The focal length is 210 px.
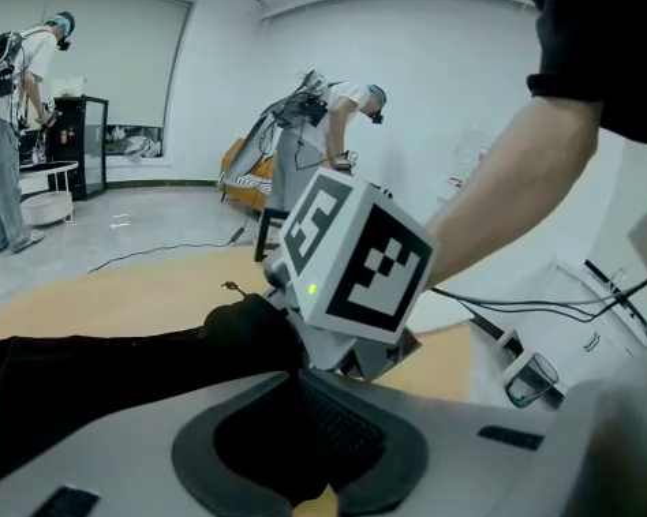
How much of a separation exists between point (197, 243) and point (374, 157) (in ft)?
5.21

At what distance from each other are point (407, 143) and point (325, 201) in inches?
71.65

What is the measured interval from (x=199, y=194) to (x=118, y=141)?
121.9 centimetres

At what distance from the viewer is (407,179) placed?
1.61m

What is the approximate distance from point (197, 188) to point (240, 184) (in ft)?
3.58

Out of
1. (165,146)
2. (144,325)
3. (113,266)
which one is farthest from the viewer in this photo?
(165,146)

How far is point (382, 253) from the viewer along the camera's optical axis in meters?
0.10

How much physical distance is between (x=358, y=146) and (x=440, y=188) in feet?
2.85

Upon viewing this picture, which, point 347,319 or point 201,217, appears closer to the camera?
point 347,319

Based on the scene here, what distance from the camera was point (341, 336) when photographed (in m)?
0.11

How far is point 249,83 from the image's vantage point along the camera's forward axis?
227.8cm

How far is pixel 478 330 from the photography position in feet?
4.56

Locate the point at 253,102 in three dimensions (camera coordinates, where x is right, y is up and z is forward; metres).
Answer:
(-0.913, 2.242, 2.449)

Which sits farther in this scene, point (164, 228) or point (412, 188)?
point (412, 188)

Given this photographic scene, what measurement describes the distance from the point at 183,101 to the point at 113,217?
1.76 meters

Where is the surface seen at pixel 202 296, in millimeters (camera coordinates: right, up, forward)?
(-176, -55, 265)

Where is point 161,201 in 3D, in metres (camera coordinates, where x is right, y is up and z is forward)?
(-1.625, 0.625, 1.688)

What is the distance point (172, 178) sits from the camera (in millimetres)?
2159

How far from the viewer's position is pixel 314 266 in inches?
3.86

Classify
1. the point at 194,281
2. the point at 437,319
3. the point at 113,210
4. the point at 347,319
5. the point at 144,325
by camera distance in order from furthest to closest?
the point at 113,210
the point at 437,319
the point at 194,281
the point at 144,325
the point at 347,319

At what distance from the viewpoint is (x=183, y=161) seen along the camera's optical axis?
218.3 centimetres

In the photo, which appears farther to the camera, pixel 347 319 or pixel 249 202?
pixel 249 202

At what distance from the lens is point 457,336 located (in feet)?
1.29
